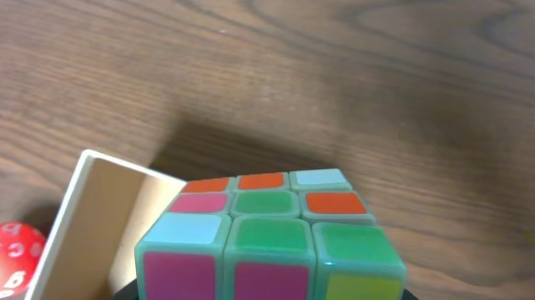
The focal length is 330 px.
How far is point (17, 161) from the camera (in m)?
0.339
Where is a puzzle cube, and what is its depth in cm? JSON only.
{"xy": [179, 249], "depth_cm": 7.3}
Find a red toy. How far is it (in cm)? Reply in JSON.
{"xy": [0, 252], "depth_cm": 27.3}
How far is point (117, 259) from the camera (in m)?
0.320
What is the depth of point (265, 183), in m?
0.109
